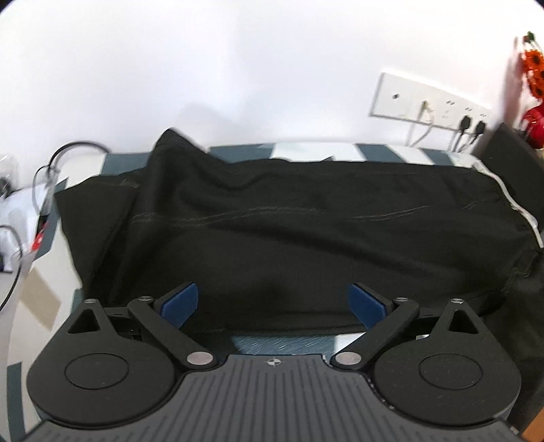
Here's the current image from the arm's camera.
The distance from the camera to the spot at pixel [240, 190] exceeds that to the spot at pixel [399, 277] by 5.3 centimeters.
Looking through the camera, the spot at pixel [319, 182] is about 33.1 centimeters away.
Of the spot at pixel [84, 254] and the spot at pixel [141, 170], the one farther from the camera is the spot at pixel [141, 170].
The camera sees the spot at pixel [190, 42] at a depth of 26.0 centimeters.
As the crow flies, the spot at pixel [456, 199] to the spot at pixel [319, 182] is 27.4 centimeters.
